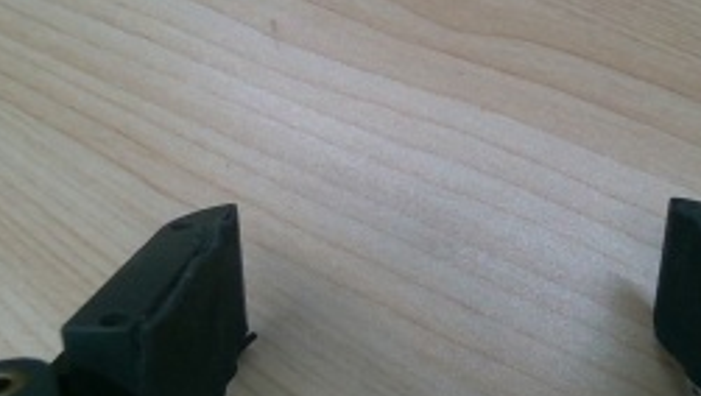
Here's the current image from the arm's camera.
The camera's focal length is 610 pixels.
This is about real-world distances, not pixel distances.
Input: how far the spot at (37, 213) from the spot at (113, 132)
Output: 2.2 cm
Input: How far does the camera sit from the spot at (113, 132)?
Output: 13.5 cm
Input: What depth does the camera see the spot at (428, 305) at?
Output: 10.8 cm
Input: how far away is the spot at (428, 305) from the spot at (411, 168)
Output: 2.9 cm
